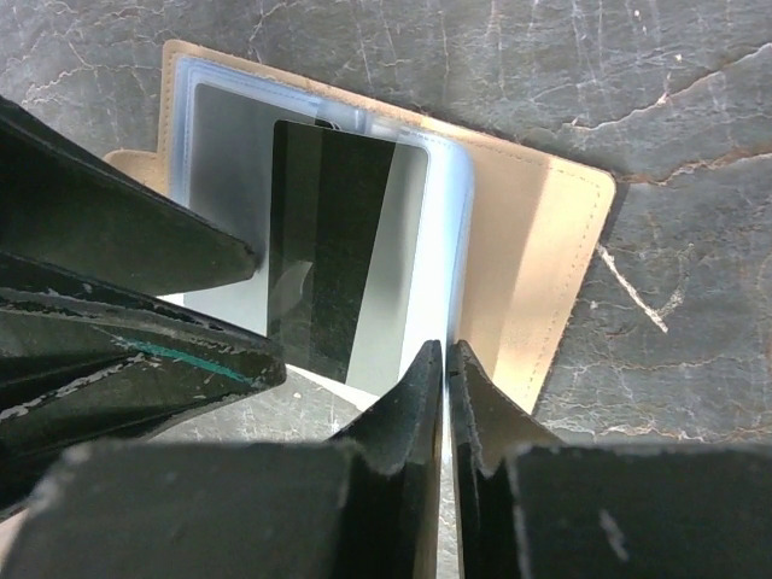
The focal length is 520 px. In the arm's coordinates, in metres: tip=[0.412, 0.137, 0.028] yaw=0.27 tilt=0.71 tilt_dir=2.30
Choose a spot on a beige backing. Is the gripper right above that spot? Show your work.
Beige backing: pixel (544, 196)
Going straight down, the gripper lands at: (468, 328)
Offset right in the picture ≈ 0.022 m
Offset up in the picture ≈ 0.043 m
Picture right, in the arm's axes = (cos(yaw), sin(yaw)) = (cos(0.27), sin(0.27)) = (0.964, 0.267)
Picture up, in the arm's axes = (-sin(yaw), cos(yaw)) = (-0.267, 0.964)
Move = offset right × picture right + offset up × picture up = 0.022 × (0.964, 0.267) + 0.043 × (-0.267, 0.964) = (0.010, 0.047) m
Target = tip + move = (0.412, 0.137) + (0.010, 0.047) = (0.422, 0.184) m
Distance to move = √(0.010² + 0.047²) = 0.048 m
Lined up (within 0.02 m)? 0.048 ≥ 0.02, so no
